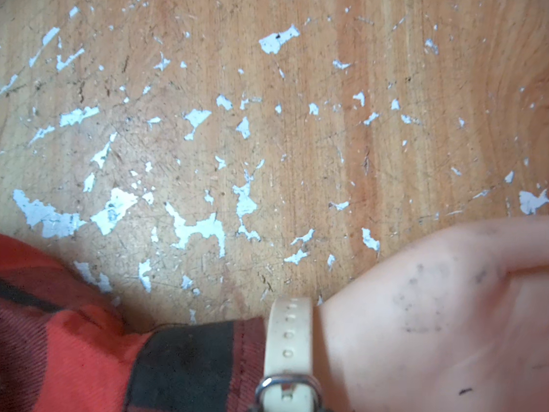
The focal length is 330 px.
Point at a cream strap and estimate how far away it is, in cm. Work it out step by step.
Position in the image: (289, 388)
Opposite edges: (256, 393), (321, 393)
Span in the image = 321 - 256 = 65 px
Real span: about 1.8 cm
Depth = focal length * real span / span in the image = 330 * 1.8 / 65 = 9.1 cm
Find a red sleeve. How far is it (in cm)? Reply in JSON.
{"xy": [0, 401], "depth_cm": 9.6}
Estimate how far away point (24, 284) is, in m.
0.119
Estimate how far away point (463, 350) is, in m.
0.114
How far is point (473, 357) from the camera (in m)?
0.115
